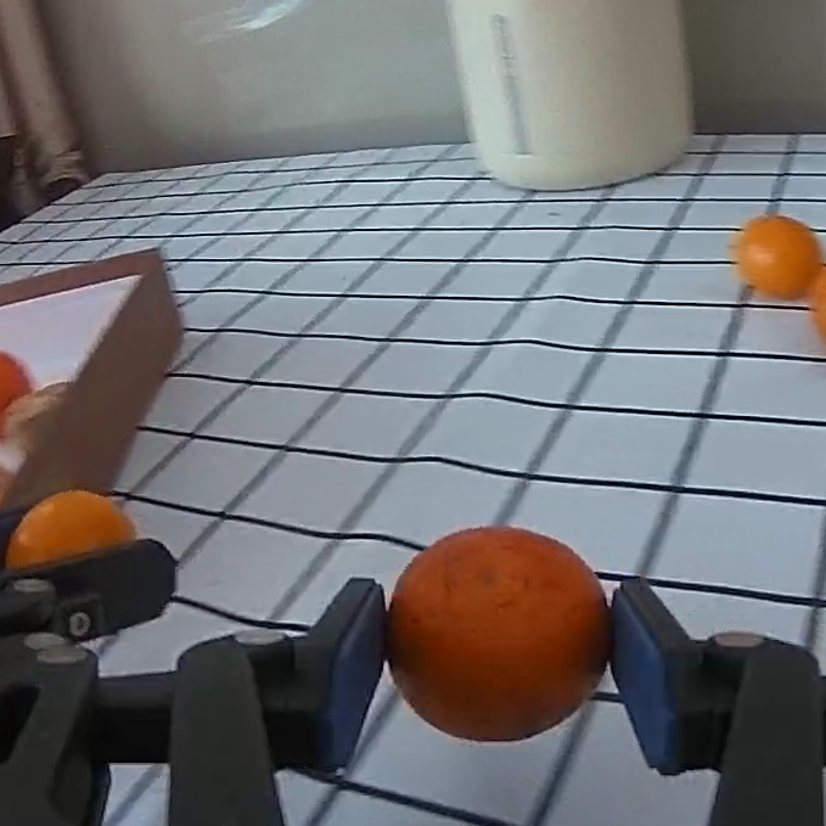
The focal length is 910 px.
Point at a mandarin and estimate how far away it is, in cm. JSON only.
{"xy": [774, 254], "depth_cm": 34.0}
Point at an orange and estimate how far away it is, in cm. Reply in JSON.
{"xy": [496, 622], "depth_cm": 12.4}
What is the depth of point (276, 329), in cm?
41.3
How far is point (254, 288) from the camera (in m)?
0.458
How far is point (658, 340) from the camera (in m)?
0.344
